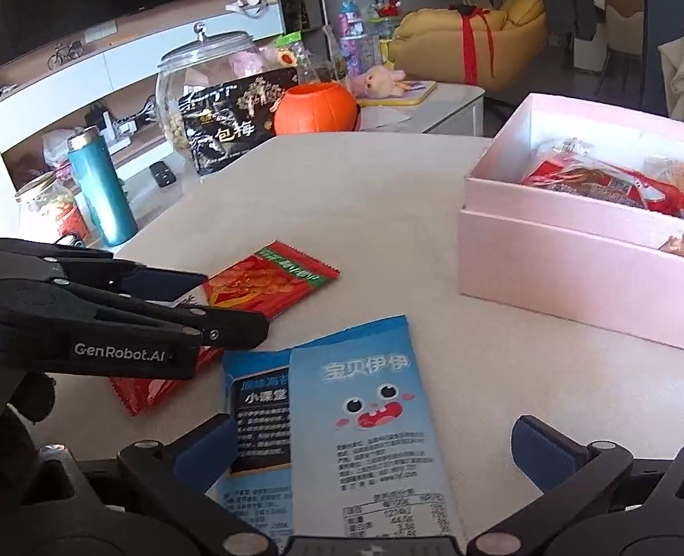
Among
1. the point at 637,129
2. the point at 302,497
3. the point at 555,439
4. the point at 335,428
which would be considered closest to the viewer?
the point at 555,439

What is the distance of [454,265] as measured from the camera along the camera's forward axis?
0.24 m

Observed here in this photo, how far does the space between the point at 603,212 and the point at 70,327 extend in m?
0.20

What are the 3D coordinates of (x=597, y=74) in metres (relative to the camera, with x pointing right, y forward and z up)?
(2.191, 2.983, 1.865)

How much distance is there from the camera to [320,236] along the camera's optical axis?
29.2 centimetres

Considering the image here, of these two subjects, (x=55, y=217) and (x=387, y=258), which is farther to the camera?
(x=55, y=217)

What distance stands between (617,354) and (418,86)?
106.9 centimetres

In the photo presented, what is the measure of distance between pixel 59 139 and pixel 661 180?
2087 mm

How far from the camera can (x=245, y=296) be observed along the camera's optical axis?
0.773 feet

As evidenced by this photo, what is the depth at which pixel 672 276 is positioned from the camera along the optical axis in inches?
5.72

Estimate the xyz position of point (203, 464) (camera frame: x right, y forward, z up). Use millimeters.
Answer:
(-37, 99, -47)

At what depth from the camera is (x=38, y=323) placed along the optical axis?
108 millimetres

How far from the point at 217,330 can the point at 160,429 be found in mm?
56

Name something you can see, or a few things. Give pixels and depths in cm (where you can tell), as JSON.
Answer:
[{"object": "orange pumpkin pot", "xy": [315, 109], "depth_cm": 66.5}, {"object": "pink box", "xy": [641, 268], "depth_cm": 15.3}, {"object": "glass jar", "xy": [199, 74]}, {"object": "teal bottle", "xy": [100, 187], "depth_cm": 57.5}, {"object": "black snack bag", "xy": [227, 126], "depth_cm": 77.1}]

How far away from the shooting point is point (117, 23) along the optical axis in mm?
1546

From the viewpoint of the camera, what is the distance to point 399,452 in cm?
13.5

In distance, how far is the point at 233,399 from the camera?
0.18 metres

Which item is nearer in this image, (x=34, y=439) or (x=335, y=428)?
(x=335, y=428)
